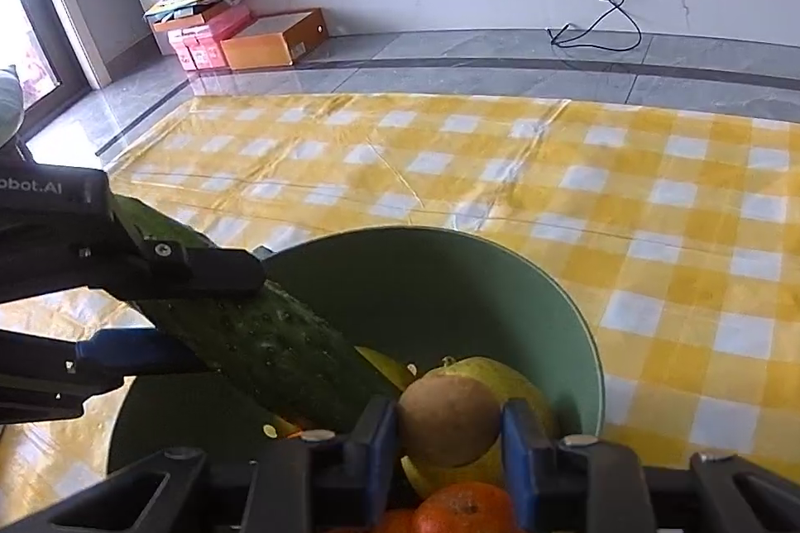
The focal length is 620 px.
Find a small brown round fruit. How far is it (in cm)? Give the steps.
Position in the image: (448, 416)
Edge pixels: (449, 376), (449, 467)
Apparent size = 467 − 376 = 91 px
Real size ≈ 2.1 cm
Depth = focal length × real size ÷ apparent size = 620 × 2.1 ÷ 91 = 14.3 cm
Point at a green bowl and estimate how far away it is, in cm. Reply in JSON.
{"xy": [420, 296], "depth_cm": 29.6}
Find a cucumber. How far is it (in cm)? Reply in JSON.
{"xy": [278, 352], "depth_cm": 20.6}
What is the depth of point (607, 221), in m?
0.386
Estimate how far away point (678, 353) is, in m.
0.300
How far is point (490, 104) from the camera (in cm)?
53.0
